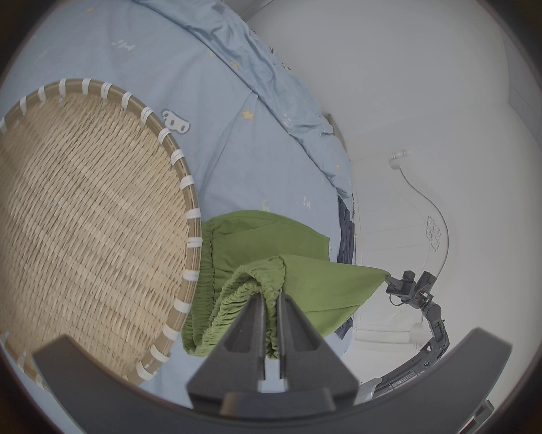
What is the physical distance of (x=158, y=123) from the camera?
10.3 cm

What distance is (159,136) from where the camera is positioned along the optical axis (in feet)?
0.352

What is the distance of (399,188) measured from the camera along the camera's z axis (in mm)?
894

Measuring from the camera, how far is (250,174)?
294mm

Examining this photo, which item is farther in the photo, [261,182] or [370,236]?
[370,236]

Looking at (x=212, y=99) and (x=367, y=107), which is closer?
(x=212, y=99)

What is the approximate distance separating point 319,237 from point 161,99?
0.523 m

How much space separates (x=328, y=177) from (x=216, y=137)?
59.4 centimetres

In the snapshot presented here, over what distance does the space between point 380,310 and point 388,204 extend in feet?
2.413

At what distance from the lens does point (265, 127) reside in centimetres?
36.1

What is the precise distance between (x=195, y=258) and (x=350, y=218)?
3.315ft

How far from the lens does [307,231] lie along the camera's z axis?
411mm

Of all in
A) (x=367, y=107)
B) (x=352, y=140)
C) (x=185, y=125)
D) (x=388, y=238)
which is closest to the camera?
(x=185, y=125)

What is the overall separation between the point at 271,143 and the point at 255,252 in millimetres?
287

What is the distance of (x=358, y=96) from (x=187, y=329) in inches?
71.05

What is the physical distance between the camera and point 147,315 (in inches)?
4.06

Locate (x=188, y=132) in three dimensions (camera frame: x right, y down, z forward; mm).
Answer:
(-130, -133, 199)

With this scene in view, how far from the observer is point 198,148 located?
21.0 cm

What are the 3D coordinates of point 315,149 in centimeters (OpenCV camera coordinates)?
(18.0, -27.2, 55.5)

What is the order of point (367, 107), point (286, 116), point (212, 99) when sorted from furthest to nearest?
point (367, 107), point (286, 116), point (212, 99)

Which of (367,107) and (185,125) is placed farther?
(367,107)

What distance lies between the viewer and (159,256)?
0.425 ft

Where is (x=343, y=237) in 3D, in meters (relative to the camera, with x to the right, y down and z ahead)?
(0.372, 0.104, 0.717)
